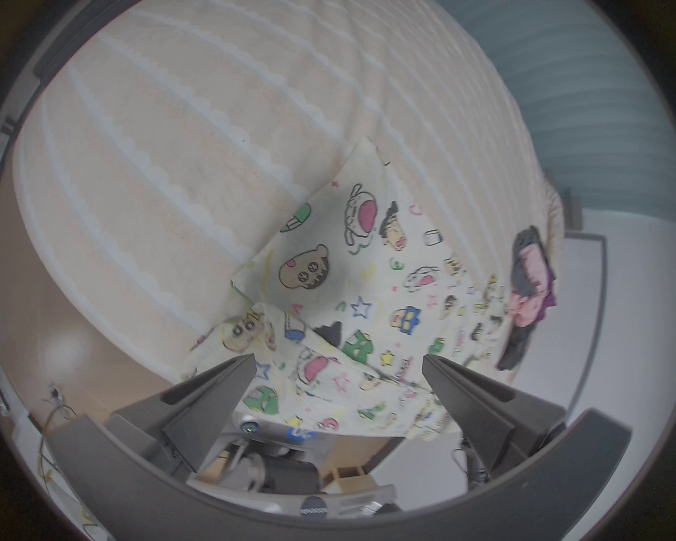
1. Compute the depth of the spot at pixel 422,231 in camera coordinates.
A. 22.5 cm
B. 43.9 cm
A
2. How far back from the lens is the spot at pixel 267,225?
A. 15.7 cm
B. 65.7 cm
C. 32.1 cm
A
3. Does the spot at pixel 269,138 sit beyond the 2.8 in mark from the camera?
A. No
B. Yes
B
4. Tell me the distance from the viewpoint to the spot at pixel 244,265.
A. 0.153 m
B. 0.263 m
A
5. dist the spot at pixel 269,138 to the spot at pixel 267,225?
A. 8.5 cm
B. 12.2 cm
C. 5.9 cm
A
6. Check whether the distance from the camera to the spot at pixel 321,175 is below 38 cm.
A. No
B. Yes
B
